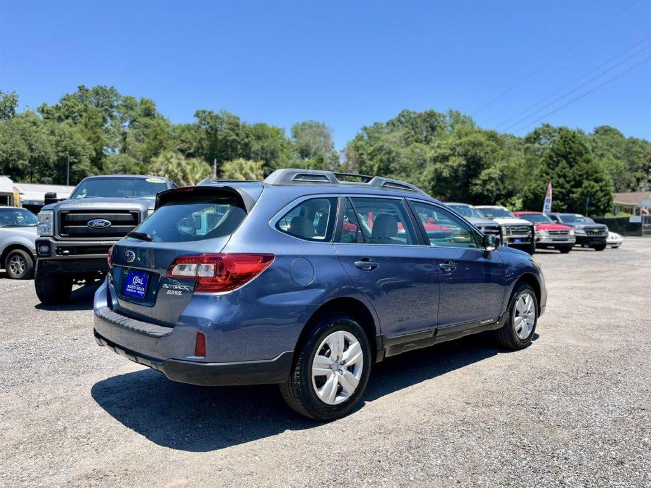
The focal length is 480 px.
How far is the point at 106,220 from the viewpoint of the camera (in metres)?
7.12

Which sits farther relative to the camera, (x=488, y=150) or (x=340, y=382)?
(x=488, y=150)

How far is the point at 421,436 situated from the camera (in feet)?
11.2

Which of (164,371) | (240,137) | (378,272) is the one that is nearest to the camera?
(164,371)

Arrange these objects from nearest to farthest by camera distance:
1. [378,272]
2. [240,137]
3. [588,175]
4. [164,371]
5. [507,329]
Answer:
[164,371]
[378,272]
[507,329]
[588,175]
[240,137]

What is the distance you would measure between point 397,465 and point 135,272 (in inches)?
90.8

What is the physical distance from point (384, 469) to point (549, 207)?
30.0 metres

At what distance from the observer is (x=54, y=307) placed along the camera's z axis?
7906 millimetres

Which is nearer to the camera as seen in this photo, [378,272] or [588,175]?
[378,272]

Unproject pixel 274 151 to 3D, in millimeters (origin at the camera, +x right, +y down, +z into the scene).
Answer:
(-7718, -14098, 73562)

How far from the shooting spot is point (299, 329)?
3.34 meters

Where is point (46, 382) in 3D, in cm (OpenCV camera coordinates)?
(-257, 127, 447)

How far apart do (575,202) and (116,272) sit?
51.0 meters

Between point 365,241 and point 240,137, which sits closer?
point 365,241

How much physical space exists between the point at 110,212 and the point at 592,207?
50.0 m

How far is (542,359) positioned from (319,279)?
3199 mm

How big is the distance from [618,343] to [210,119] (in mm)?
67814

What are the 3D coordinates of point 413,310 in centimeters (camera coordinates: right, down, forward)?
(76, 58, 420)

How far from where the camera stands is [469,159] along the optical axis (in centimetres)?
5006

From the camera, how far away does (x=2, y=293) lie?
31.1 ft

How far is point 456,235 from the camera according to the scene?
16.3 feet

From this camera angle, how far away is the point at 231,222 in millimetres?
3396

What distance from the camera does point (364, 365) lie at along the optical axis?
3.80 m
